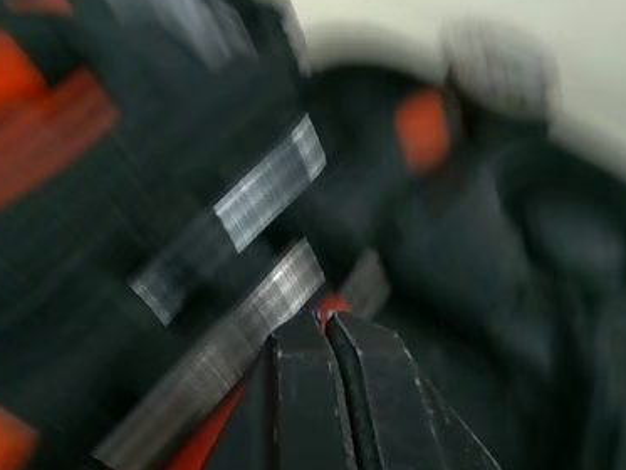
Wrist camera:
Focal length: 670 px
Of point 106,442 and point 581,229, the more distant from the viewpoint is point 581,229.
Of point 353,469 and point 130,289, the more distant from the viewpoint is point 130,289.
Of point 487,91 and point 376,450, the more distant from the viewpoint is point 487,91.
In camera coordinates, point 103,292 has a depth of 14 cm.
